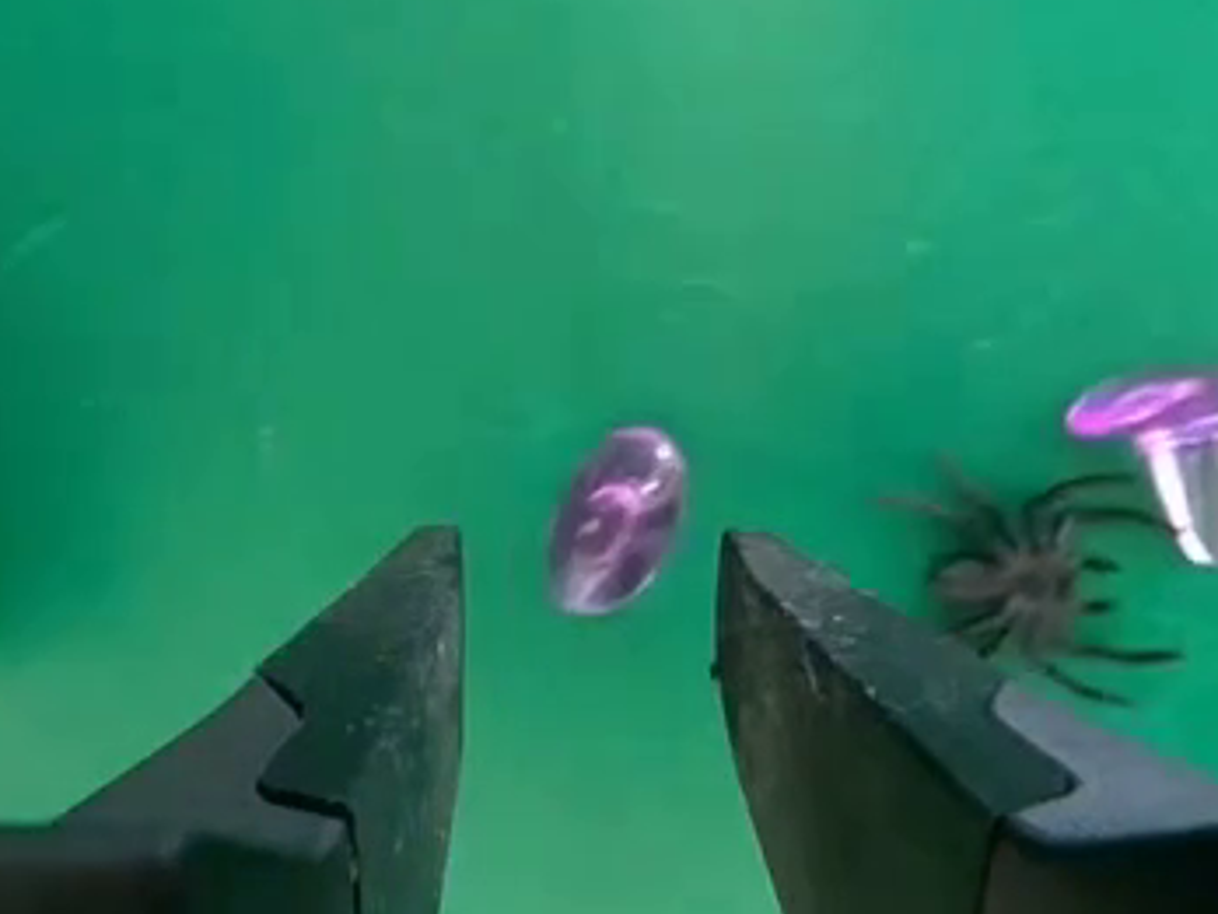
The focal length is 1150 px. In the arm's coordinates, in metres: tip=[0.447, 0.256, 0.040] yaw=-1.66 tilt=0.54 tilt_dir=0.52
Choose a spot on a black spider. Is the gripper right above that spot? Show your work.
Black spider: pixel (1023, 579)
Spot straight below the gripper: (681, 575)
Gap right in the image ≈ 0.039 m
Gap up in the image ≈ -0.001 m
Image right, in the arm's axes = (cos(yaw), sin(yaw)) = (cos(-1.66), sin(-1.66)) = (-0.089, -0.996)
Image up, in the arm's axes = (-sin(yaw), cos(yaw)) = (0.996, -0.089)
Move = gap right · image right + gap up · image up = 0.039 · (-0.089, -0.996) + (-0.001) · (0.996, -0.089) = (-0.004, -0.039) m
New position = tip + move = (0.447, 0.256) + (-0.004, -0.039) = (0.443, 0.217) m
Length of the move = √((-0.004)² + (-0.039)²) = 0.039 m
Lined up (within 0.02 m)? 0.039 ≥ 0.02, so no
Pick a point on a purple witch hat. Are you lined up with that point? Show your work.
Purple witch hat: pixel (617, 520)
Spot straight below the gripper: (681, 575)
Gap right in the image ≈ -0.007 m
Gap up in the image ≈ 0.006 m
Image right, in the arm's axes = (cos(yaw), sin(yaw)) = (cos(-1.66), sin(-1.66)) = (-0.089, -0.996)
Image up, in the arm's axes = (-sin(yaw), cos(yaw)) = (0.996, -0.089)
Move = gap right · image right + gap up · image up = -0.007 · (-0.089, -0.996) + 0.006 · (0.996, -0.089) = (0.007, 0.006) m
New position = tip + move = (0.447, 0.256) + (0.007, 0.006) = (0.454, 0.262) m
Length of the move = √(0.007² + 0.006²) = 0.009 m
Lined up (within 0.02 m)? 0.009 < 0.02, so yes
